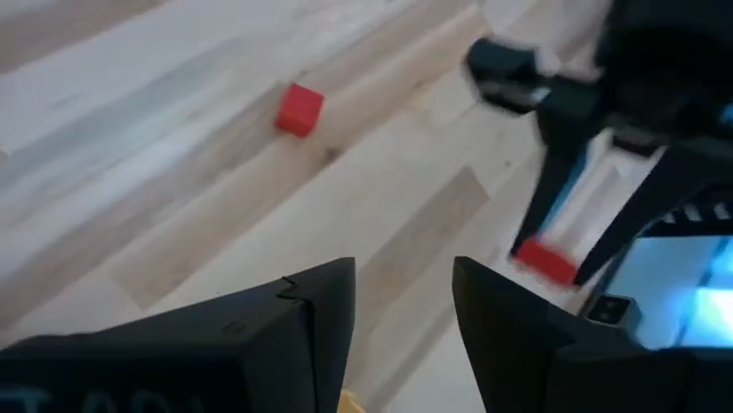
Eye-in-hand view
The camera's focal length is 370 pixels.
Does the red cube at column 299, row 109 measure less than 55mm from side to side?
=> yes
